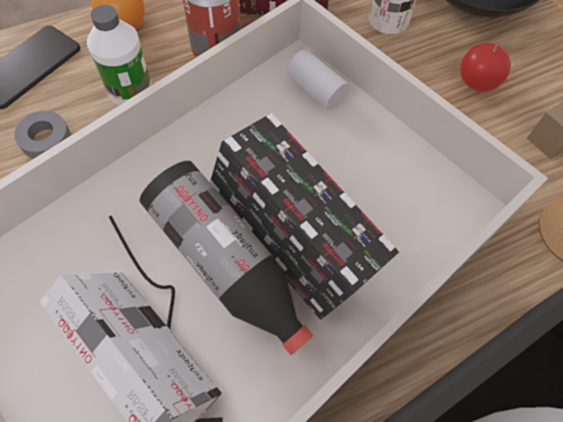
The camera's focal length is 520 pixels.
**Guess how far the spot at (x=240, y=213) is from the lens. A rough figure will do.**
22 in

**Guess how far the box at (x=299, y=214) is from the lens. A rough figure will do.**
19 in

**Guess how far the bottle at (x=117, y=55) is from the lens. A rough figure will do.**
25 in

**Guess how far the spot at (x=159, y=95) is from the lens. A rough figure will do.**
25 in

